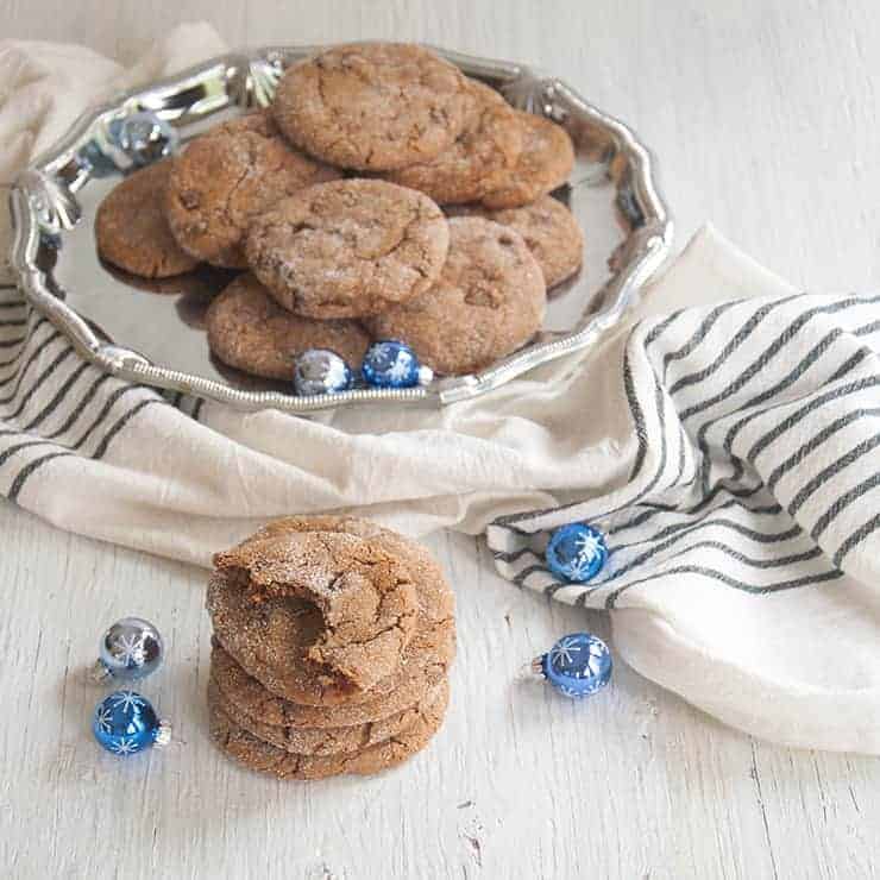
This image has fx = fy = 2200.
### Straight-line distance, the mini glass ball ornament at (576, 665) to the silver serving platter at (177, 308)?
Approximately 24.5 centimeters

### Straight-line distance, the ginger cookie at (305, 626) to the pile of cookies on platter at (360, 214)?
Approximately 20.7 centimeters

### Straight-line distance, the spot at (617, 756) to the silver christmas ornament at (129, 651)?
Approximately 18.6 centimeters

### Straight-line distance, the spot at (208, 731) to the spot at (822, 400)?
Approximately 27.5 centimeters

